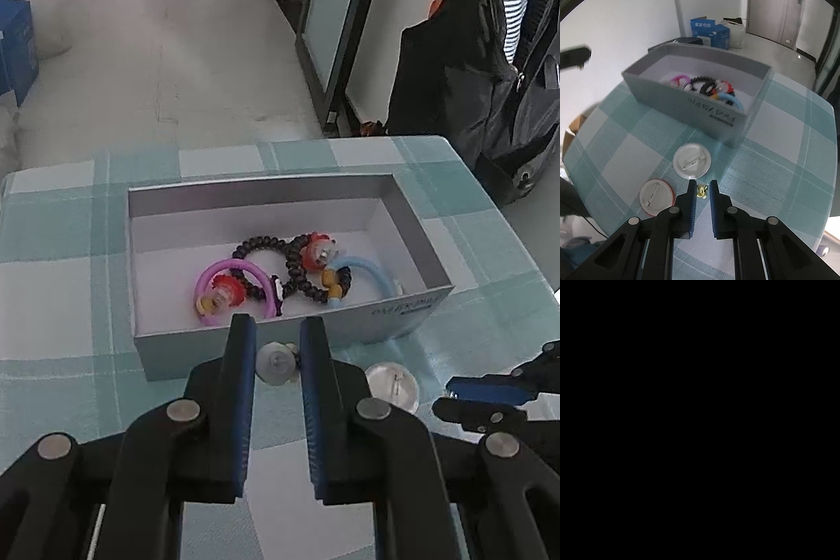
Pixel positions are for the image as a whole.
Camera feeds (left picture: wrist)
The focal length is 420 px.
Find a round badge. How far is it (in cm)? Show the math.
Location: (277, 363)
Opposite edges: (277, 342), (277, 386)
Apparent span = 386 - 342 = 44 px
Physical span ≈ 1.5 cm
Depth = focal length · physical span / apparent span = 420 · 1.5 / 44 = 14.3 cm
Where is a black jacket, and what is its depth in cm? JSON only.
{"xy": [458, 36], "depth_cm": 41.0}
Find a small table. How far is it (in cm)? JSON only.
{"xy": [52, 241], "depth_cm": 27.4}
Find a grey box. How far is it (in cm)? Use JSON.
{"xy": [276, 190], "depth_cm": 27.0}
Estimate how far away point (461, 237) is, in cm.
34.2
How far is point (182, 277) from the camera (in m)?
0.274
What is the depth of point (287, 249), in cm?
28.9
